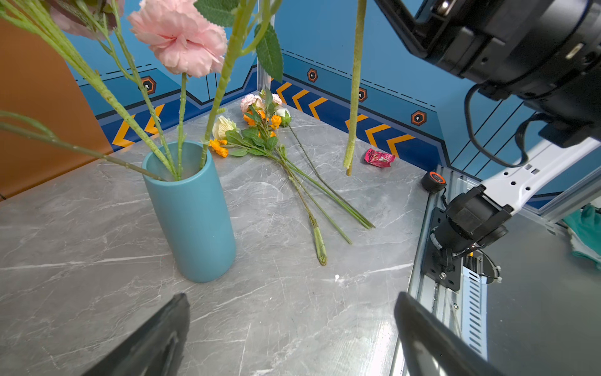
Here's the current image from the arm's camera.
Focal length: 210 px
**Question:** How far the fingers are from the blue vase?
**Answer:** ~18.2 centimetres

